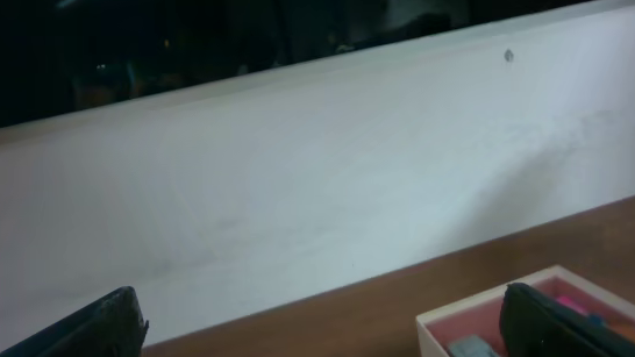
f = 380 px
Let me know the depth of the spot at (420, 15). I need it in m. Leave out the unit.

0.605

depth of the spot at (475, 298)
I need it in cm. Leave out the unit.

42.5

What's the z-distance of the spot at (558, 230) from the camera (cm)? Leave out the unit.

69.1

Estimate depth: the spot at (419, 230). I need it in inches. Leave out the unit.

26.9

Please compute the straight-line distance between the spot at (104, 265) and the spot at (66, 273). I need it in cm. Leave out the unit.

5.4

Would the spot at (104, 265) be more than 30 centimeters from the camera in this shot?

yes

